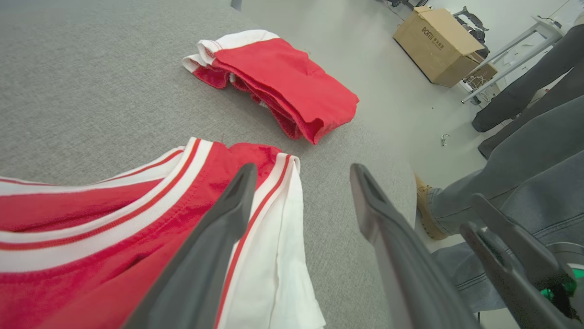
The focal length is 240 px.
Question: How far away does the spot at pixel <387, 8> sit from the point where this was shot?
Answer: 260.4 cm.

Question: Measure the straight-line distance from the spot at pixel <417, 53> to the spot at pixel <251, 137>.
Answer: Estimated: 217.5 cm.

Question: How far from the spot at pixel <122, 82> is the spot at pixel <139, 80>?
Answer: 1.4 cm

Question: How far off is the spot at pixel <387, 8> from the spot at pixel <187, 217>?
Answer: About 328.7 cm apart.

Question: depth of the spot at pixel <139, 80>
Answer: Maybe 21.1 cm.

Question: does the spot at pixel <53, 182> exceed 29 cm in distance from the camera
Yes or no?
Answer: No

